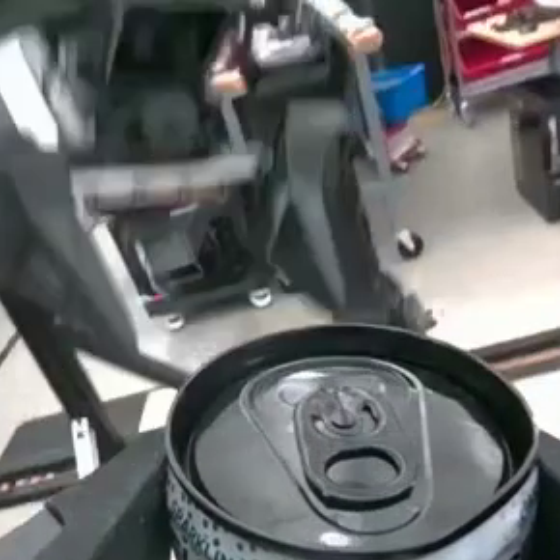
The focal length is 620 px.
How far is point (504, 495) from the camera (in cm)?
7.8
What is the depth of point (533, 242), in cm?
266.9
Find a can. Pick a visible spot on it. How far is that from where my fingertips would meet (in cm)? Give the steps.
Where the fingertips would meet: at (309, 457), depth ≈ 10.9 cm
Can: at (352, 485), depth ≈ 8.8 cm
Forward = object depth − fingertip depth = 8.8 − 10.9 = -2.1 cm
Right of the fingertips ≈ 0.4 cm
Down from the fingertips ≈ 0.0 cm
Straight-line distance = √(forward² + right² + down²) = √((-2.1)² + 0.4² + 0.0²) = 2.1 cm
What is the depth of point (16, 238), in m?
0.225
